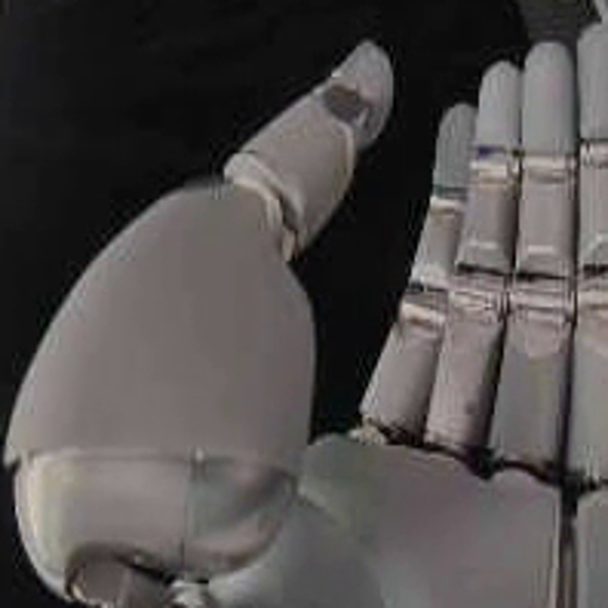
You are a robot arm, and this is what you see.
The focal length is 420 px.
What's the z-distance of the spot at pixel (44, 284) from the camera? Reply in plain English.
Depth: 0.781 metres.
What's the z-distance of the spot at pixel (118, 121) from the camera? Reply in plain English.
Depth: 0.855 metres.
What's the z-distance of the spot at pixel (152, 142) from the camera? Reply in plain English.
Depth: 0.815 metres.
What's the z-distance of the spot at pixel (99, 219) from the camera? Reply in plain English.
Depth: 0.791 metres.
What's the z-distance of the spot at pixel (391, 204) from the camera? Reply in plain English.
Depth: 0.626 metres.
